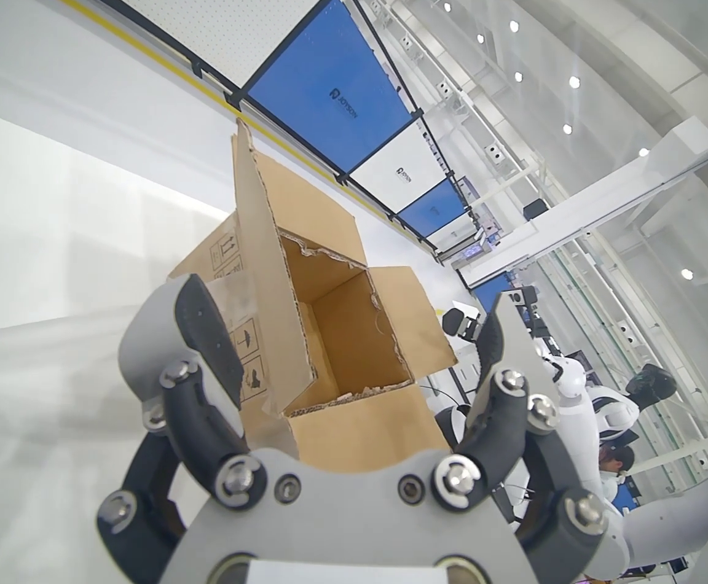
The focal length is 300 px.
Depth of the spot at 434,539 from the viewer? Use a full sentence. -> The spot at 434,539 lies at roughly 5.4 cm from the camera.
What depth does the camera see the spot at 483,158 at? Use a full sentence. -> Relative to the camera, the spot at 483,158 sits at a depth of 597.8 cm.
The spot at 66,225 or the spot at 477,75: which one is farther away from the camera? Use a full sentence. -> Of the spot at 66,225 and the spot at 477,75, the more distant from the viewpoint is the spot at 477,75.
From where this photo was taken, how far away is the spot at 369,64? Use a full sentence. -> The spot at 369,64 lies at roughly 222.9 cm from the camera.
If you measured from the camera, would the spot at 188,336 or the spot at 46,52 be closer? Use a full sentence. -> Out of the spot at 188,336 and the spot at 46,52, closest to the camera is the spot at 188,336.
